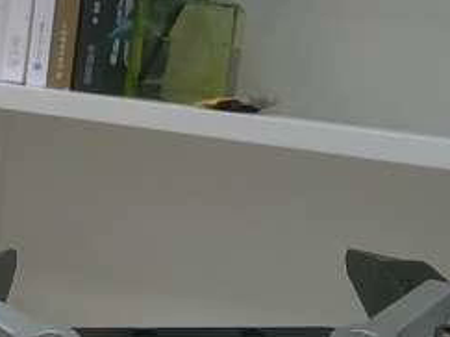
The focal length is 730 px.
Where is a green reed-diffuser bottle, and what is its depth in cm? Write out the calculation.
Location: (186, 45)
Edges: (134, 27), (239, 40)
Size in the image = √((239 - 134)² + (40 - 27)²) = 106 px
Physical size ≈ 9.0 cm
Distance = focal length × physical size / size in the image = 730 × 9.0 / 106 = 62.0 cm
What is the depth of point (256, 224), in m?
0.720
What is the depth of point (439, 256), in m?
0.675
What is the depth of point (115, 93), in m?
0.609
